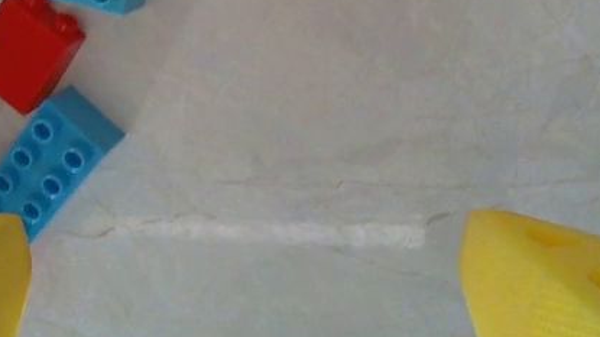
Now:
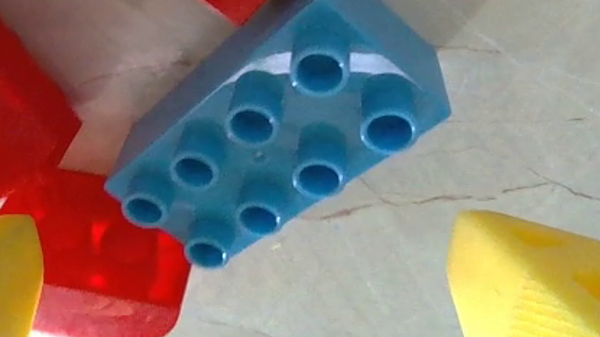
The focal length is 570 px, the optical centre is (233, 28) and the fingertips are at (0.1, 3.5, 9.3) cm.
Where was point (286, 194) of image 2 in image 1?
[41, 196]
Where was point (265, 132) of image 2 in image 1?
[26, 161]
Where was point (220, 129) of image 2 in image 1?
[14, 162]
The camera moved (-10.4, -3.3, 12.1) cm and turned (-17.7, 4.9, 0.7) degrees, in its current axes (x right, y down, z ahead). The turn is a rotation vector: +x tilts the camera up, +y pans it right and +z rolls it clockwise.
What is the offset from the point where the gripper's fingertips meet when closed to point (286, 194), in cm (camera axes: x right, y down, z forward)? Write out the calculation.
In image 1: (41, 196)
Lens distortion: small
Corrected for the turn = (41, 196) rotated by (17.7, -4.9, -0.7) degrees = (-5, 20)
Disparity in x = -5 - 286 = -291 px
Pixels from centre = -5 - 233 = -238 px
Depth = (focal length · move right - pixels from centre · move ahead) / disparity = (570 · (-10.4) - (-238) · 12.1) / (-291) = (-5928 - (-2879.8)) / (-291) = -3048.2 / (-291) = 10.5 cm
Right of the camera = (x - centre x) · depth / focal length = (286 - 233) · 10.5 / 570 = 1.0 cm
Down from the camera = (y - centre y) · depth / focal length = (194 - 28) · 10.5 / 570 = 3.1 cm
From the fingertips = (right, down, depth) - fingertips = (1.0, 3.1, 10.5) - (0.1, 3.5, 9.3) = (0.9, -0.4, 1.2) cm
Is that point where the fingertips would close? maybe
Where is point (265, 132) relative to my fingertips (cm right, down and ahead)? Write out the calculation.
In image 1: (26, 161)
Lens distortion: small
Corrected for the turn = (26, 161) rotated by (17.7, -4.9, -0.7) degrees = (-25, -13)
Disparity in x = -25 - 265 = -290 px
Pixels from centre = -25 - 233 = -258 px
Depth = (focal length · move right - pixels from centre · move ahead) / disparity = (570 · (-10.4) - (-258) · 12.1) / (-290) = (-5928 - (-3121.8)) / (-290) = -2806.2 / (-290) = 9.7 cm
Right of the camera = (x - centre x) · depth / focal length = (265 - 233) · 9.7 / 570 = 0.5 cm
Down from the camera = (y - centre y) · depth / focal length = (132 - 28) · 9.7 / 570 = 1.8 cm
From the fingertips = (right, down, depth) - fingertips = (0.5, 1.8, 9.7) - (0.1, 3.5, 9.3) = (0.4, -1.7, 0.4) cm
Is that point where the fingertips would close? maybe
